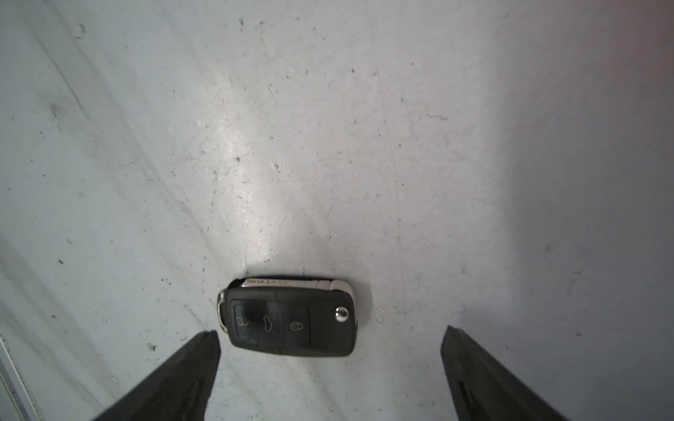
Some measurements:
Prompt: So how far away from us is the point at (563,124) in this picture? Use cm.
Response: 9.3 centimeters or so.

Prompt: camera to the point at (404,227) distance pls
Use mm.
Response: 107 millimeters.

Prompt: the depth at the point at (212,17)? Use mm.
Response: The camera is 101 millimeters from the point at (212,17).

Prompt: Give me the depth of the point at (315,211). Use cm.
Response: That's 11.0 centimeters.

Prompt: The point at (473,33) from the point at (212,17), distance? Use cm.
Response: It comes to 10.7 centimeters.

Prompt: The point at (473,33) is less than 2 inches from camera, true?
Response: no

